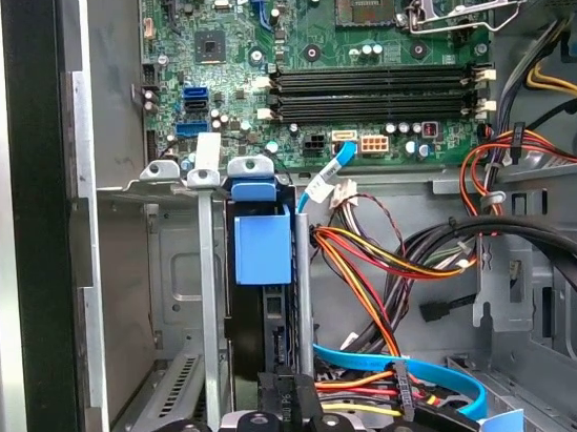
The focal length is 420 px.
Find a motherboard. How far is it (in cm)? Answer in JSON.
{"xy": [295, 65], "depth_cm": 29.4}
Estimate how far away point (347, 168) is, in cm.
30.5
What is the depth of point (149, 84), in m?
0.289
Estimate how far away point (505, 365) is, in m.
0.290
